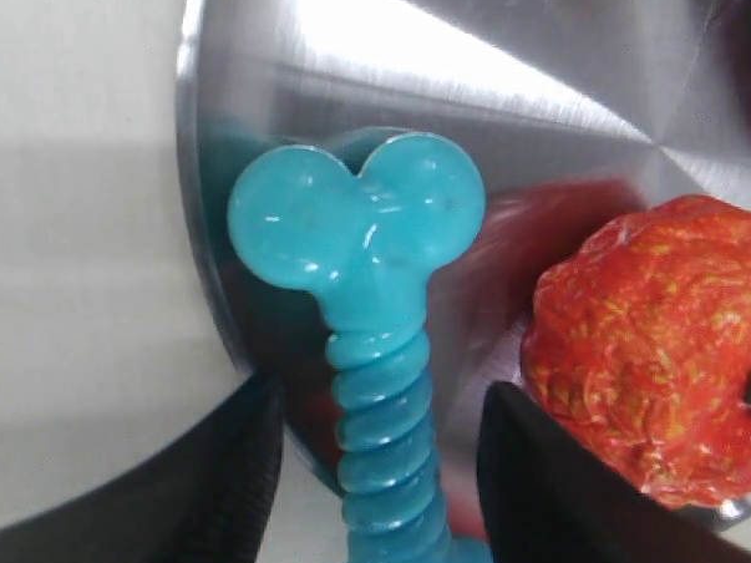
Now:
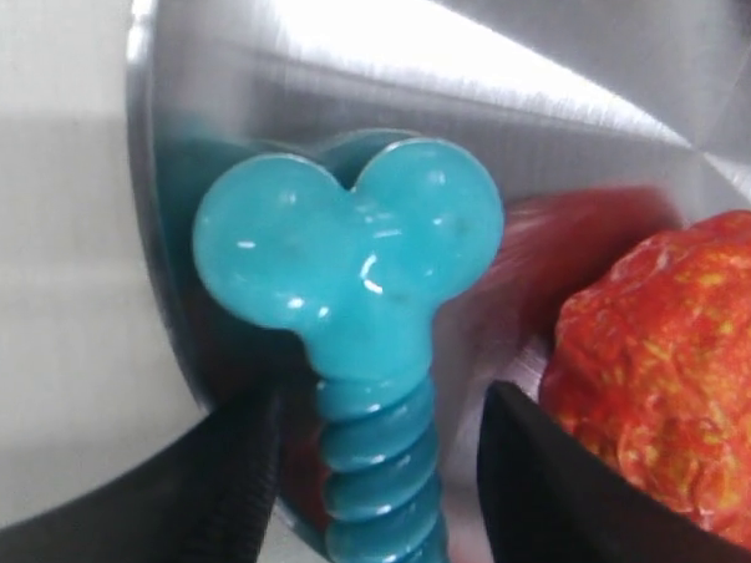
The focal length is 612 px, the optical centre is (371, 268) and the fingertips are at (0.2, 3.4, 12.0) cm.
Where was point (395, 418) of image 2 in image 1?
[393, 364]
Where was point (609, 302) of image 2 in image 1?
[577, 271]
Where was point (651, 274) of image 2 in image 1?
[612, 247]
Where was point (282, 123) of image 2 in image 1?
[299, 123]
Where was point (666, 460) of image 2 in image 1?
[624, 399]
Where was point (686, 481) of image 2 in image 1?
[640, 416]
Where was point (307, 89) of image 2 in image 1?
[320, 93]
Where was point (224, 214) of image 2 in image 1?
[253, 194]
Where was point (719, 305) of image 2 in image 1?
[666, 270]
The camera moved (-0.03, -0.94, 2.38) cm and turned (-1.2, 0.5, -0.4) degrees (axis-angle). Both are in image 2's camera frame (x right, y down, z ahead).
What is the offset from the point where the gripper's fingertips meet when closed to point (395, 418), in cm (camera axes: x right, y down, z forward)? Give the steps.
In image 1: (393, 364)
Lens distortion: small
With the camera's turn undone = (393, 364) rotated by (1.2, -0.5, 0.4) degrees = (387, 351)
Shift in y = 351 - 418 = -67 px
Pixels from centre = 351 - 268 = 83 px
Depth = (focal length × move down - pixels from centre × move ahead) / shift = (612 × (-0.94) - 83 × 2.38) / (-67) = (-575.28 - 197.54) / (-67) = -772.82 / (-67) = 11.5 cm
Right of the camera = (x - centre x) × depth / focal length = (395 - 371) × 11.5 / 612 = 0.5 cm
Down from the camera = (y - centre y) × depth / focal length = (418 - 268) × 11.5 / 612 = 2.8 cm
From the fingertips = (right, down, depth) - fingertips = (0.5, 2.8, 11.5) - (0.2, 3.4, 12.0) = (0.3, -0.6, -0.5) cm
Is that point where the fingertips would close? yes
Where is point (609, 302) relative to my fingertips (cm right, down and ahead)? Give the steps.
In image 1: (577, 271)
Lens distortion: small
With the camera's turn undone = (577, 271) rotated by (1.2, -0.5, 0.4) degrees = (571, 260)
Shift in y = 260 - 302 = -42 px
Pixels from centre = 260 - 268 = -8 px
Depth = (focal length × move down - pixels from centre × move ahead) / shift = (612 × (-0.94) - (-8) × 2.38) / (-42) = (-575.28 - (-19.04)) / (-42) = -556.24 / (-42) = 13.2 cm
Right of the camera = (x - centre x) × depth / focal length = (609 - 371) × 13.2 / 612 = 5.1 cm
Down from the camera = (y - centre y) × depth / focal length = (302 - 268) × 13.2 / 612 = 0.7 cm
From the fingertips = (right, down, depth) - fingertips = (5.1, 0.7, 13.2) - (0.2, 3.4, 12.0) = (4.9, -2.7, 1.2) cm
Is that point where the fingertips would close? no
